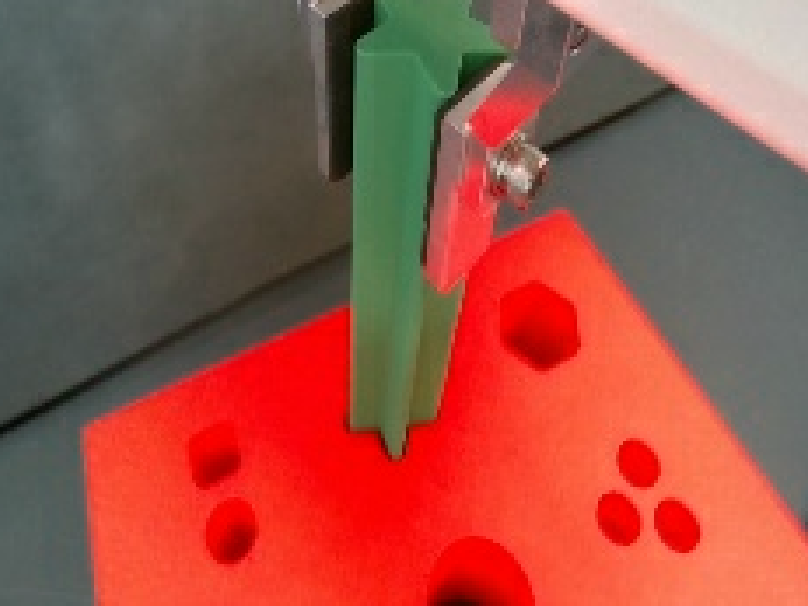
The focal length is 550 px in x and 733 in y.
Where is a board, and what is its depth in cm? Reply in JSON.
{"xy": [348, 565], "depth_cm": 18.8}
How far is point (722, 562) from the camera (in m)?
0.184
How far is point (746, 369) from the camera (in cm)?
28.1
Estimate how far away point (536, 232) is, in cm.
26.2
